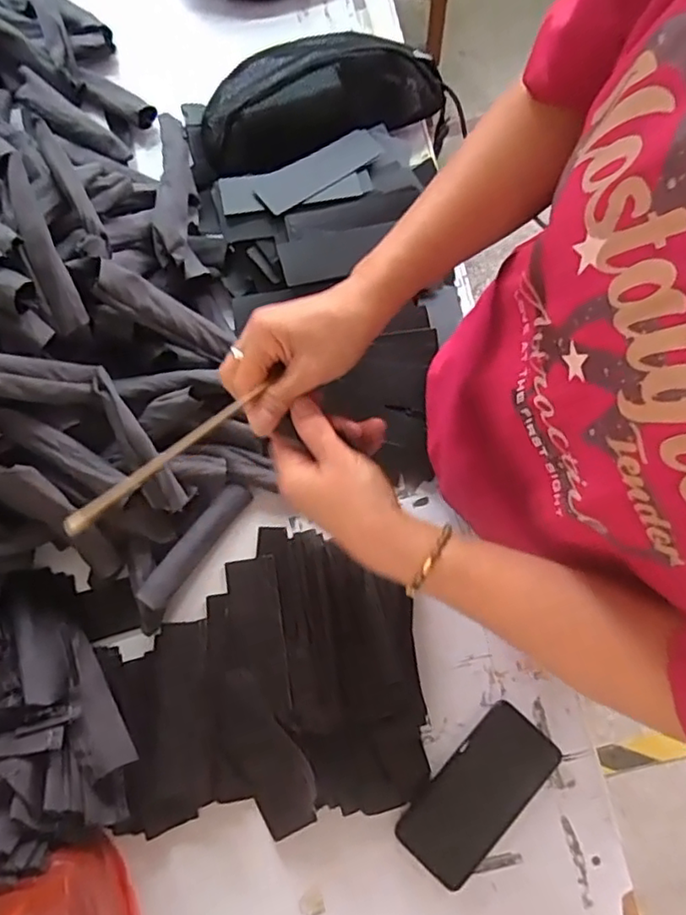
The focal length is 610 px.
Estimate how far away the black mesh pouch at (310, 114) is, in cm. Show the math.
Edge pixels: (200, 140), (435, 61)
Actual size across the line of sight ≈ 29.2 cm
Size in pixels = sqrt((435 - 200)^2 + (140 - 61)^2) = 248 px
Depth = focal length * actual size / size in pixels = 610 * 29.2 / 248 = 71.8 cm
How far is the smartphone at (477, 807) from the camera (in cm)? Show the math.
Edge pixels: (534, 725), (420, 863)
Actual size across the line of sight ≈ 17.1 cm
Size in pixels = sqrt((534 - 420)^2 + (863 - 725)^2) = 179 px
Depth = focal length * actual size / size in pixels = 610 * 17.1 / 179 = 58.3 cm
